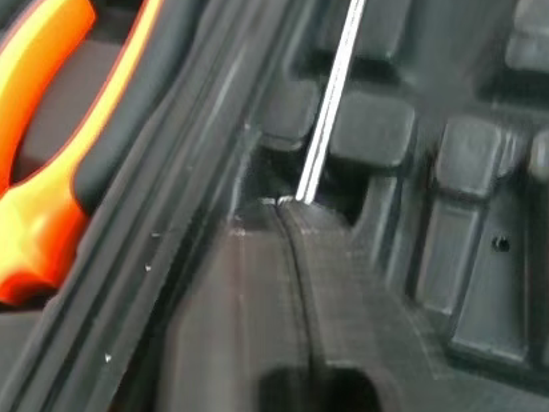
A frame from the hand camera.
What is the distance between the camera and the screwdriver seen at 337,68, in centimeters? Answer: I'd say 13.4 centimeters.
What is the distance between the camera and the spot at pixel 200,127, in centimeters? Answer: I'd say 11.8 centimeters.
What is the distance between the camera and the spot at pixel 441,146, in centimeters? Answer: I'd say 11.5 centimeters.
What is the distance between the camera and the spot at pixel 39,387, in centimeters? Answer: I'd say 9.2 centimeters.
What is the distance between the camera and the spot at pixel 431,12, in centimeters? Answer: I'd say 14.8 centimeters.
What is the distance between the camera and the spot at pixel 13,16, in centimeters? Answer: I'd say 14.4 centimeters.
